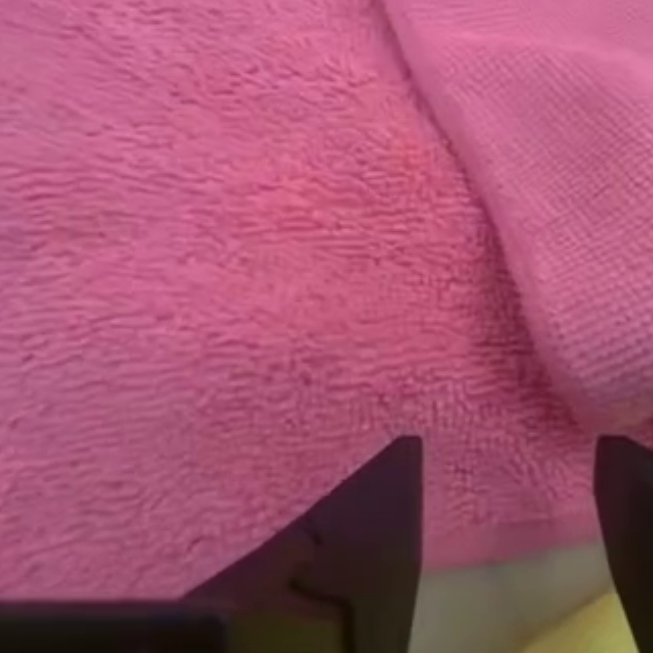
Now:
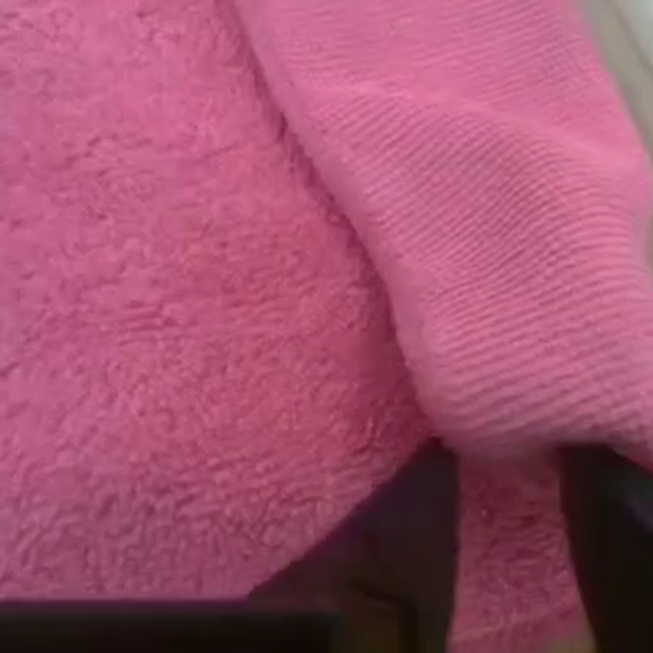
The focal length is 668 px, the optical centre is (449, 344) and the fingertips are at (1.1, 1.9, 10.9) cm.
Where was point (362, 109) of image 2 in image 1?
[473, 54]
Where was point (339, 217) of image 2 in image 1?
[453, 148]
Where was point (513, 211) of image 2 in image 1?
[604, 146]
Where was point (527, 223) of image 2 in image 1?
[616, 157]
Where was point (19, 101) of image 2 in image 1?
[191, 35]
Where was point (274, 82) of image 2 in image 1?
[399, 29]
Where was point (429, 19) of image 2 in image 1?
out of view
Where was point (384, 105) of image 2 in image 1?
[492, 51]
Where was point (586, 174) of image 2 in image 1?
out of view
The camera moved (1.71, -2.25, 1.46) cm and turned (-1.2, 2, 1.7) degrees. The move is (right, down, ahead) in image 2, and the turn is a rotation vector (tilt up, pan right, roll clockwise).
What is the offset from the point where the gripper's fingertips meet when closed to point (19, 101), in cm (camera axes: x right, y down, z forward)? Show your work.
In image 1: (191, 35)
Lens distortion: small
Without the rotation = (191, 35) rotated by (1.2, -2, -1.7) degrees = (152, 22)
Disparity in x = 152 - 19 = 133 px
Pixels from centre = 152 - 449 = -297 px
Depth = (focal length × move right - pixels from centre × move ahead) / disparity = (668 × 1.71 - (-297) × 1.46) / 133 = (1142.28 - (-433.62)) / 133 = 1575.9 / 133 = 11.8 cm
Right of the camera = (x - centre x) × depth / focal length = (19 - 449) × 11.8 / 668 = -7.6 cm
Down from the camera = (y - centre y) × depth / focal length = (101 - 344) × 11.8 / 668 = -4.3 cm
Offset = (right, down, depth) - fingertips = (-7.6, -4.3, 11.8) - (1.1, 1.9, 10.9) = (-8.7, -6.2, 0.9) cm
Between the fingers? no
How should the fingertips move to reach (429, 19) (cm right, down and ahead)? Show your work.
In image 1: out of view, so can't triangulate
Depth by eye ≈ 12.7 cm
Right of the camera = (x - centre x) × depth / focal length = (429 - 449) × 12.7 / 668 = -0.4 cm
Down from the camera = (y - centre y) × depth / focal length = (19 - 344) × 12.7 / 668 = -6.2 cm
Offset = (right, down, depth) - fingertips = (-0.4, -6.2, 12.7) - (1.1, 1.9, 10.9) = (-1.5, -8.1, 1.8) cm
Between the fingers? no
